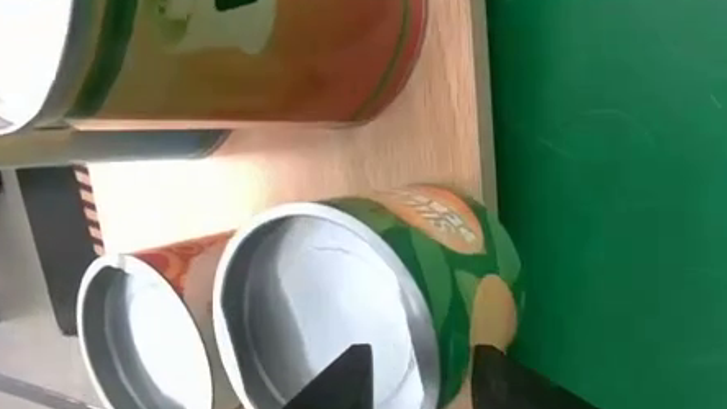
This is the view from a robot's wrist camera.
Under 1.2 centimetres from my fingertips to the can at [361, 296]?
no
